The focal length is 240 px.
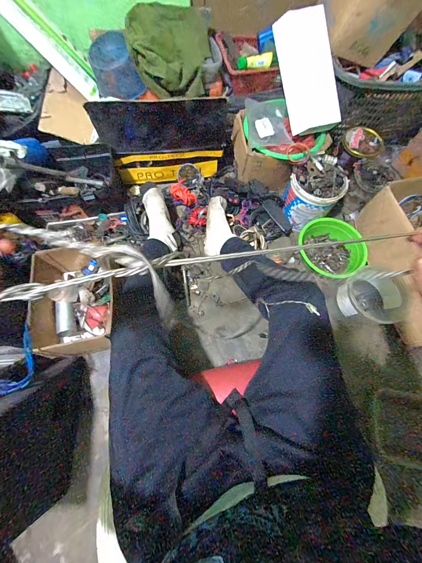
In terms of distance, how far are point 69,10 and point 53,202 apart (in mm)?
624

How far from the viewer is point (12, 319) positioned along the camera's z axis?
1.902 ft

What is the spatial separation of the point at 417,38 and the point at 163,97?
920 millimetres

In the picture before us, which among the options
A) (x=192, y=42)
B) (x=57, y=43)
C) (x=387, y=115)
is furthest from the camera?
(x=387, y=115)

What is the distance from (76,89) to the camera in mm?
818

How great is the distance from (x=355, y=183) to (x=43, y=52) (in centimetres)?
111.4

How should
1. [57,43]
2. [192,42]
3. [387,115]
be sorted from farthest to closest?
[387,115] → [192,42] → [57,43]

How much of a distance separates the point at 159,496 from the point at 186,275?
566mm

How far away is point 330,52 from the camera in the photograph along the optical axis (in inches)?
29.09

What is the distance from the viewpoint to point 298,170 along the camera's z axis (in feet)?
2.56

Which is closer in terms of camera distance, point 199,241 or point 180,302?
point 180,302

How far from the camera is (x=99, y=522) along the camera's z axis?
1.515 feet

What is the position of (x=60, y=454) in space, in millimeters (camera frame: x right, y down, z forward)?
(-359, 415, 587)

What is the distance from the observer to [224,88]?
0.86 m

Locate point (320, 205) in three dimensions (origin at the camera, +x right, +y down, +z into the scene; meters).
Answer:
(0.356, -0.245, 0.785)

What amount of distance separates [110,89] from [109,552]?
122.0cm

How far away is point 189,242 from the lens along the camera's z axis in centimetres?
90.2

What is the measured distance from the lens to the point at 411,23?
73.9cm

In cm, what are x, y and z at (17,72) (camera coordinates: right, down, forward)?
(-66.1, -71.6, 81.0)

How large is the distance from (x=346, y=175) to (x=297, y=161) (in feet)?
0.55

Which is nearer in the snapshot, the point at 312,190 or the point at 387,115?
the point at 312,190

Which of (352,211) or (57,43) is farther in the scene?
(352,211)

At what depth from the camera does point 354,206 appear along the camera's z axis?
3.108ft
